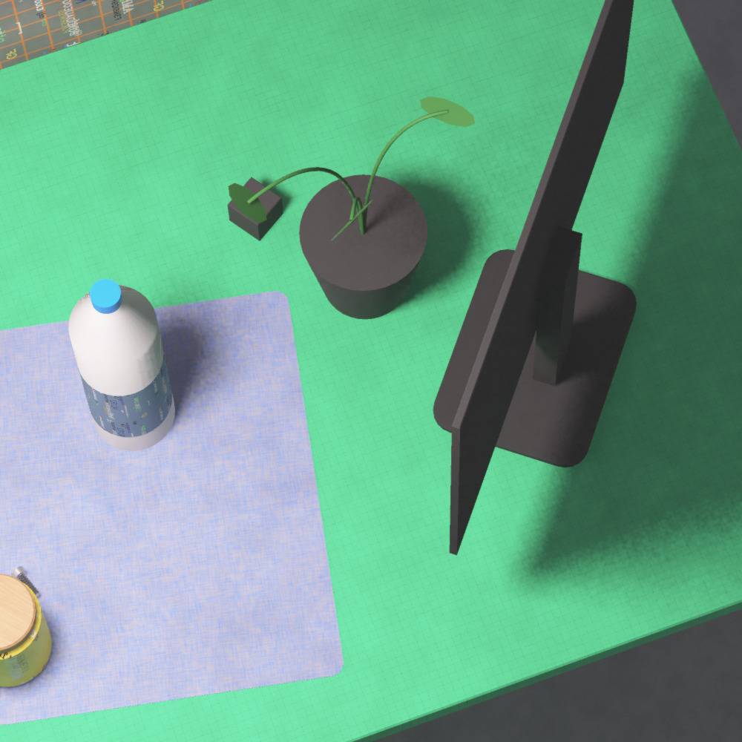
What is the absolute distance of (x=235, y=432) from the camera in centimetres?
326.5

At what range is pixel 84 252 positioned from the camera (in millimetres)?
3349

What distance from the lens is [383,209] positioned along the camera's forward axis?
3230 mm

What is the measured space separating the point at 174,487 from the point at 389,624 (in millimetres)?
272

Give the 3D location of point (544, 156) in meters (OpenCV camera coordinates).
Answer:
(0.190, -0.235, 3.384)

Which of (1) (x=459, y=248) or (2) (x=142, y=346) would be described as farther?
(1) (x=459, y=248)

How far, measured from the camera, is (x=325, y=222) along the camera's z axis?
322.5 cm

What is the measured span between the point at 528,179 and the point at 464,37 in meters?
0.189

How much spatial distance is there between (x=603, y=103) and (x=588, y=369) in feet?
1.008

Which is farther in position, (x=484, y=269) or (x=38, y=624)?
(x=484, y=269)

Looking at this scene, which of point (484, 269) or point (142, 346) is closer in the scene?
point (142, 346)

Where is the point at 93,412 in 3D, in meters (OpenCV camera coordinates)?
(-0.288, 0.043, 3.208)

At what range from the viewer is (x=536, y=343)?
10.437ft

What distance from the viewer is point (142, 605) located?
319.4 cm

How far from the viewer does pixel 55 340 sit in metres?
3.309

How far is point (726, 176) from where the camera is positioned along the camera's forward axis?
3.371 metres

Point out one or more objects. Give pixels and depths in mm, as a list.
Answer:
- cube (268,203): 3322 mm
- monitor (539,309): 3100 mm

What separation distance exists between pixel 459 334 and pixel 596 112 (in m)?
0.332
